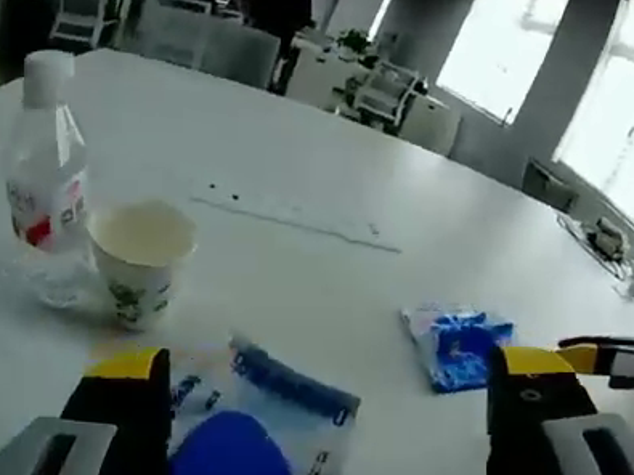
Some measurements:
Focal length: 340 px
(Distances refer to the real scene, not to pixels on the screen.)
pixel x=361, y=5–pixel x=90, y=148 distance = 5600 mm
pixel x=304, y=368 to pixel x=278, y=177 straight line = 309 mm
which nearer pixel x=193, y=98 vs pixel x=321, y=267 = pixel x=321, y=267
